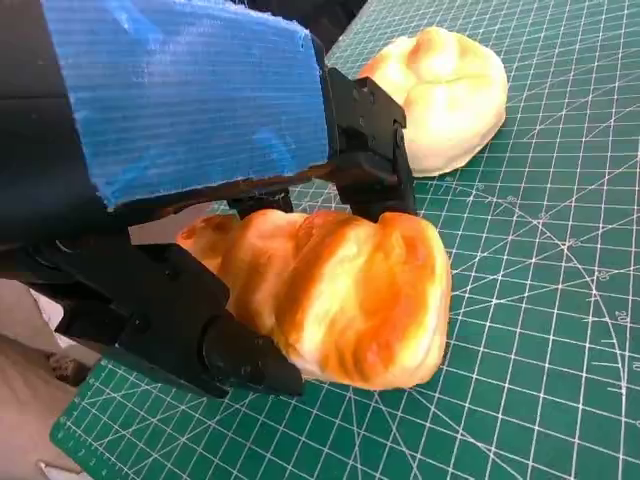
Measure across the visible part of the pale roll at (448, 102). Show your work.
Actual size: about 6.5 cm
Edges: (413, 36), (476, 153)
Size in pixels = sqrt((476 - 413)^2 + (153 - 36)^2) = 133 px
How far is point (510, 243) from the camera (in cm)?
15.1
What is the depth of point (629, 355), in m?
0.113
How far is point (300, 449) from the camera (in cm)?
13.2
